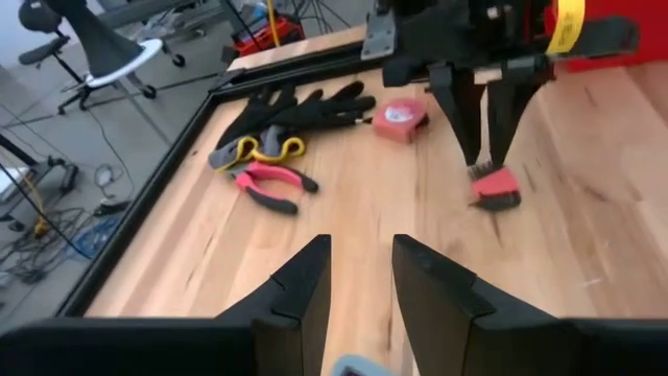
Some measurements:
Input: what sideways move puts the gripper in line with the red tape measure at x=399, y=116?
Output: Right 6.3 centimeters.
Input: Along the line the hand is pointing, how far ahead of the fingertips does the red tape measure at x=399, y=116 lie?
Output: 31.5 centimeters.
